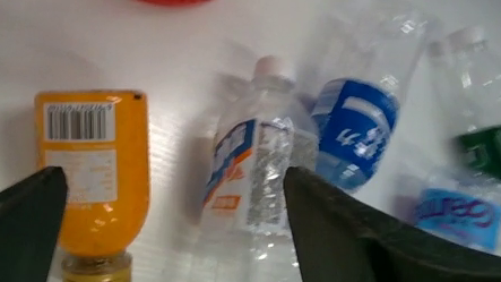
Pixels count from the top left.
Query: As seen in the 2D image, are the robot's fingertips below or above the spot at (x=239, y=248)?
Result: above
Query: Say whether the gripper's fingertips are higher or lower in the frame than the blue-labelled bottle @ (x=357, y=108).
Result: lower
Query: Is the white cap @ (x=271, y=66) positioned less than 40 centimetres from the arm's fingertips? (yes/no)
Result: yes
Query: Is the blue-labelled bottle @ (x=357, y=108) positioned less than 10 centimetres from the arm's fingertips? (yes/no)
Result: no
